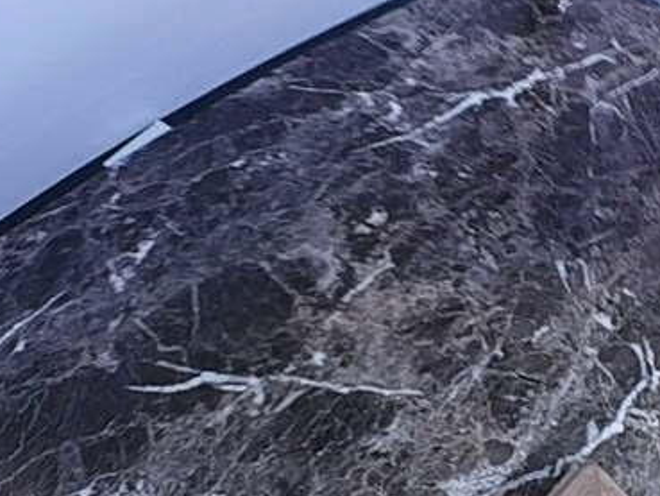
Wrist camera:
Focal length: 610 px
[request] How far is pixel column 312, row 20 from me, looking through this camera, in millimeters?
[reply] 535
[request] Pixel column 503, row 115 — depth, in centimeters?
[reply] 47.0
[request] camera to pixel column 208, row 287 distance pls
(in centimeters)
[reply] 38.3
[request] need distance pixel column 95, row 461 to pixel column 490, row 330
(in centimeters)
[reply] 24.6
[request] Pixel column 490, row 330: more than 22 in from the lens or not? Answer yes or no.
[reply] no
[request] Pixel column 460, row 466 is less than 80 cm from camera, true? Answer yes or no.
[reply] yes
